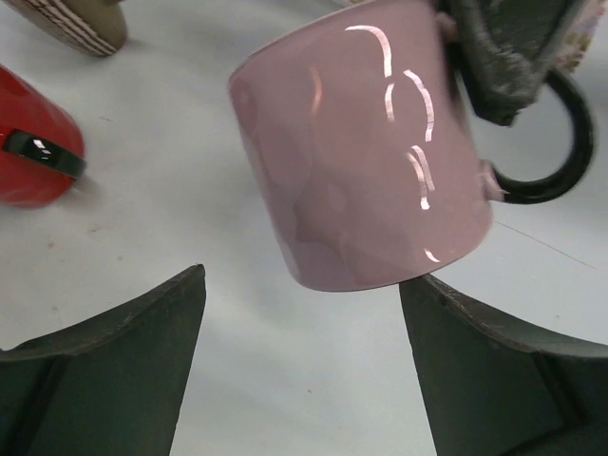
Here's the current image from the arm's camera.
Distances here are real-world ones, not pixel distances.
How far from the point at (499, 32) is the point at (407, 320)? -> Roughly 10.1 centimeters.
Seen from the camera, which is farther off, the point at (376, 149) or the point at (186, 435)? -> The point at (186, 435).
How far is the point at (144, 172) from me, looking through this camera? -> Roughly 28.3 centimeters.
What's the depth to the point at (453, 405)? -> Roughly 9.6 centimeters.
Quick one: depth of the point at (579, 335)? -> Roughly 24.7 centimeters.
